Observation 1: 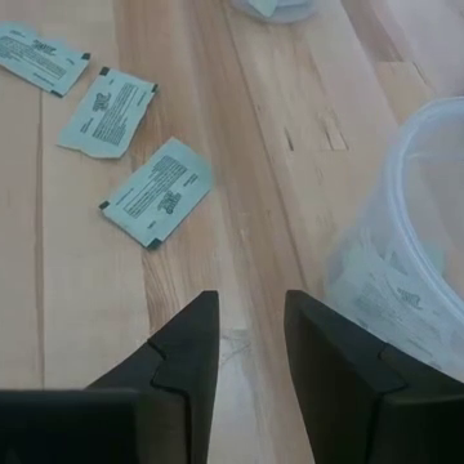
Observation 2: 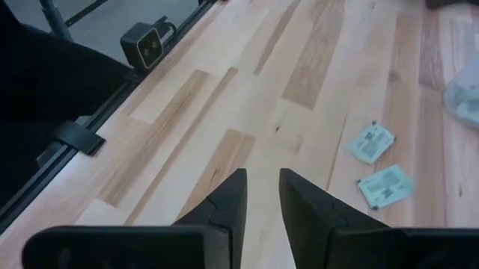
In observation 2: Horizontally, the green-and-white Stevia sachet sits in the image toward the right.
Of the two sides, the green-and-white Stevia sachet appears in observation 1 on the left.
